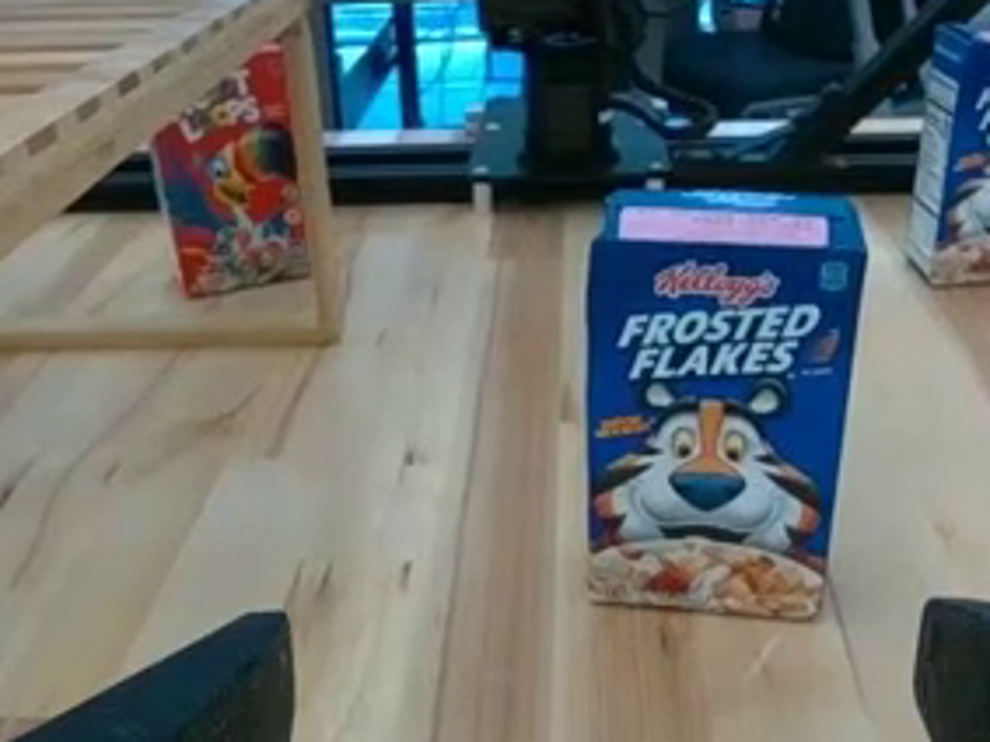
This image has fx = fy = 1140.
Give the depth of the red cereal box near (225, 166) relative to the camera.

598 mm

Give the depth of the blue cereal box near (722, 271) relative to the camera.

314 mm

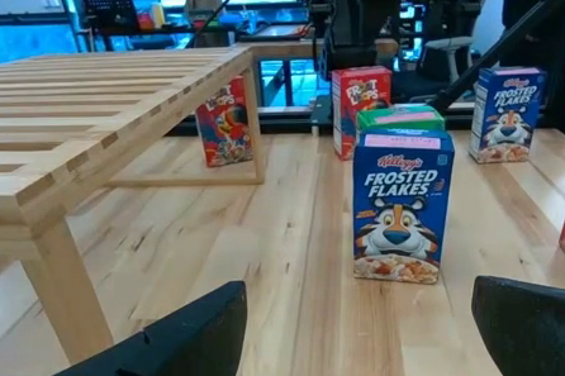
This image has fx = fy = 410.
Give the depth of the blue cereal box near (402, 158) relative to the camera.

314 mm

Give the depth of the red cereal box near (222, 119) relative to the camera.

598 mm

